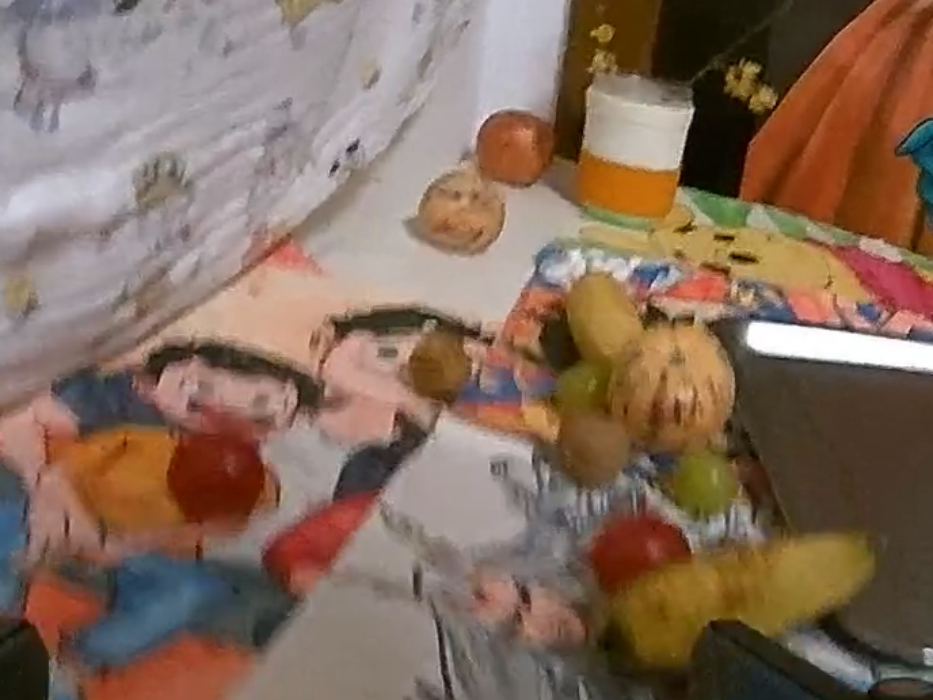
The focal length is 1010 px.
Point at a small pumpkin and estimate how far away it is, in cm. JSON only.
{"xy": [464, 213], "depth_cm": 61.1}
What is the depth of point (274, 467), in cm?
36.0
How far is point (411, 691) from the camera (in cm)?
25.4
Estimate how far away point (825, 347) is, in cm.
52.6
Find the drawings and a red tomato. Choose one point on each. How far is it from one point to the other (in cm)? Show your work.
Drawings: at (141, 528), depth ≈ 31.0 cm
Red tomato: at (216, 472), depth ≈ 32.1 cm
Offset in the image plane ≈ 2.8 cm
Depth offset = 32.1 − 31.0 = 1.1 cm
Straight-line distance = √(offset in the image plane² + depth offset²) = √(2.8² + 1.1²) = 3.0 cm
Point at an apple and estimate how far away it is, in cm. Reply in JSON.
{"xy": [514, 144], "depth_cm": 78.2}
